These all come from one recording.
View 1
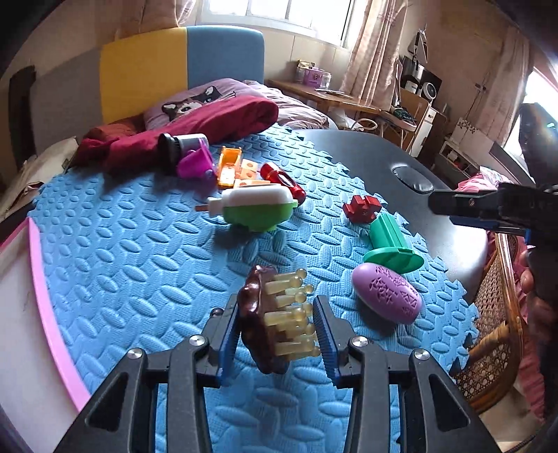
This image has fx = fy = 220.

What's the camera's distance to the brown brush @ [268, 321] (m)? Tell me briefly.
Around 0.096 meters.
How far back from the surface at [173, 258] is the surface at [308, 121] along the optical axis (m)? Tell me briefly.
Just about 0.377 meters.
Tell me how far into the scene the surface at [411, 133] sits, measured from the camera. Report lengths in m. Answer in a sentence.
The depth is 1.644 meters.
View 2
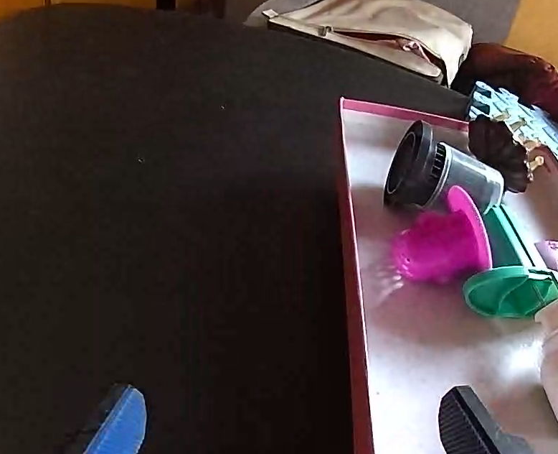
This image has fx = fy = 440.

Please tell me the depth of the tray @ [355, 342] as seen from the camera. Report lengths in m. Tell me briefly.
0.180 meters.
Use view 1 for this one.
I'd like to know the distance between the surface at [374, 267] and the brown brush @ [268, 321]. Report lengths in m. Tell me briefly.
Somewhere around 0.117 meters.
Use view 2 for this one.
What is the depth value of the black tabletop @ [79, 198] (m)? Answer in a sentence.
The camera is 0.292 meters from the black tabletop @ [79, 198].
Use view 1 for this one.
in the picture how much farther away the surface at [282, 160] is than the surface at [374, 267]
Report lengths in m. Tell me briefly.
0.159 meters behind.
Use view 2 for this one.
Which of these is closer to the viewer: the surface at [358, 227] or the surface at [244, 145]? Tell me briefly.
the surface at [358, 227]
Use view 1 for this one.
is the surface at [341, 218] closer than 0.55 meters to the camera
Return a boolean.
True
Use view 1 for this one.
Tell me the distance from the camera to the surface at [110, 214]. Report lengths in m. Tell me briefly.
0.201 meters, roughly.
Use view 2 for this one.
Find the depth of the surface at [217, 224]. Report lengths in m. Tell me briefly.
Approximately 0.285 meters.
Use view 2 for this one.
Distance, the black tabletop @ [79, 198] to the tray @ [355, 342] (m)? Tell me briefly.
Approximately 0.219 meters.
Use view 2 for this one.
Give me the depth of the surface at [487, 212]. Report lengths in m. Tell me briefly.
Maybe 0.240 meters.
